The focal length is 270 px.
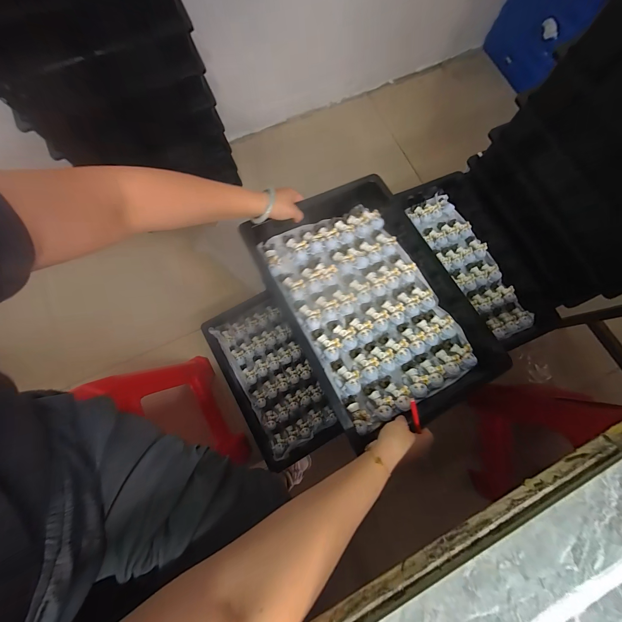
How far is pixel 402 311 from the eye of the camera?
0.505 meters

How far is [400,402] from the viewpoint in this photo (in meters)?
0.449

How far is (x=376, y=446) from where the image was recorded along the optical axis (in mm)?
342

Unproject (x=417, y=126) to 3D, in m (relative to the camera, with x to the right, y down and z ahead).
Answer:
(0.475, -0.824, 1.188)

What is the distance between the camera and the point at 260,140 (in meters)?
1.157

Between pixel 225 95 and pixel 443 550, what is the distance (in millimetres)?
1280

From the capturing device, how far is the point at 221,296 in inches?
42.54

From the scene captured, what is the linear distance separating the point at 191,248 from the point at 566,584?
3.831ft

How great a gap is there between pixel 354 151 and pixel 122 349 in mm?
1217

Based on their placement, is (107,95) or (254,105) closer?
(107,95)

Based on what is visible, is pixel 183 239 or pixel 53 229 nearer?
pixel 53 229

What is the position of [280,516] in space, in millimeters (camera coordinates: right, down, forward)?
(-31, 211, 274)

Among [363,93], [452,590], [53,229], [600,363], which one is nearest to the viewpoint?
[452,590]

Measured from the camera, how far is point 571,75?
44.6 cm

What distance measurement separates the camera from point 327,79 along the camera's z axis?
113.0 centimetres

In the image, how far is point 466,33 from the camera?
1.200 meters

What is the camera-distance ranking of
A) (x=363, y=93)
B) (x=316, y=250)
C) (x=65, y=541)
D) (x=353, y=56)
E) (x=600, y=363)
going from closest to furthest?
1. (x=65, y=541)
2. (x=316, y=250)
3. (x=600, y=363)
4. (x=353, y=56)
5. (x=363, y=93)

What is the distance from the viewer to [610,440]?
24.3 cm

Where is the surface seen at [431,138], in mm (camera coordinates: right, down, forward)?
(530, -761, 1175)

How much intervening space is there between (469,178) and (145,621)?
3.102 ft

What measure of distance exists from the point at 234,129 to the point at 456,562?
4.632ft

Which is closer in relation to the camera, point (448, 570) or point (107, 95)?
point (448, 570)

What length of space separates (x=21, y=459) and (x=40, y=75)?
746 millimetres
